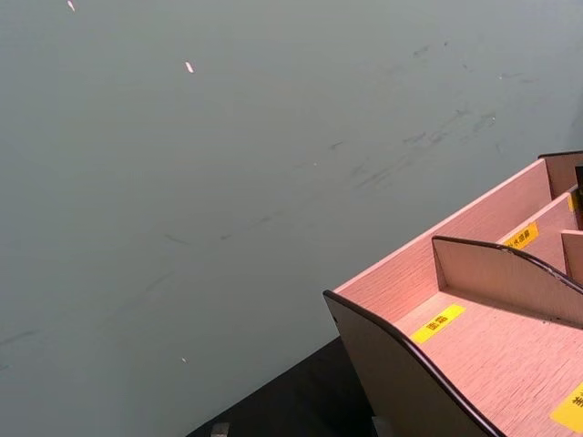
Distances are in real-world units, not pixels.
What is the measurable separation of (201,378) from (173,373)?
3.6cm

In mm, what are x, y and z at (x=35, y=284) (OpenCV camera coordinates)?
(-262, 73, 361)

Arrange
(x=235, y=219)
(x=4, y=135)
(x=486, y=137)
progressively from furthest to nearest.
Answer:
(x=486, y=137), (x=235, y=219), (x=4, y=135)

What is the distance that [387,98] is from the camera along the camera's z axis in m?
0.479

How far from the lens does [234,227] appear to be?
1.410 ft

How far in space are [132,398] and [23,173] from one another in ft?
0.921

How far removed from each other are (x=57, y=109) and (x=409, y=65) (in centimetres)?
41.9

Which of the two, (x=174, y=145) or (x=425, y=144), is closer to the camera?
(x=174, y=145)

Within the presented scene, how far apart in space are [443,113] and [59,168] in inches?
19.28

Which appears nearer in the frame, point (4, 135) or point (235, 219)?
point (4, 135)

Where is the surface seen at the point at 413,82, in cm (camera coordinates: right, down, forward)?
(16.5, -17.9, 49.0)

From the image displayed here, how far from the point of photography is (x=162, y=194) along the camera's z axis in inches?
15.42

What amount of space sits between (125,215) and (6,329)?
0.161m

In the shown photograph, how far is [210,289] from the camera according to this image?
434 mm

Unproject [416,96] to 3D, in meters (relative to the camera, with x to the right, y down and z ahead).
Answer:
(0.172, -0.161, 0.496)

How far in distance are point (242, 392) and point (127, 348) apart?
0.162 m

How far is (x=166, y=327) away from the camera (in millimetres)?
422

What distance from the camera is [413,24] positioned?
1.544 feet

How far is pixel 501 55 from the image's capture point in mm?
542

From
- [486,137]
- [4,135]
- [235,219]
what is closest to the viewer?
[4,135]

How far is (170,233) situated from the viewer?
0.403 meters

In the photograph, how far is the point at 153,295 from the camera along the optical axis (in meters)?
0.409

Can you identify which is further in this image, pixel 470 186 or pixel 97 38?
pixel 470 186
